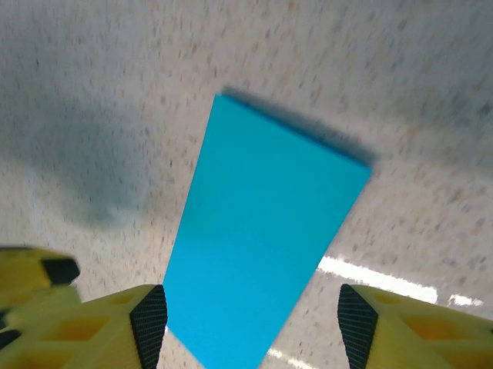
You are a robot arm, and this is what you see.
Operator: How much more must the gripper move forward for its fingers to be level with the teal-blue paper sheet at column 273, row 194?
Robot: Roughly 86 millimetres.
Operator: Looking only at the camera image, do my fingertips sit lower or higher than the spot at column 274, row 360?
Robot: Higher.
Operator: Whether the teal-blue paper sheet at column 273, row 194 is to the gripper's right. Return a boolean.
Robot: true
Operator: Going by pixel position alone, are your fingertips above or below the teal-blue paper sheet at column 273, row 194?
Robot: Below.
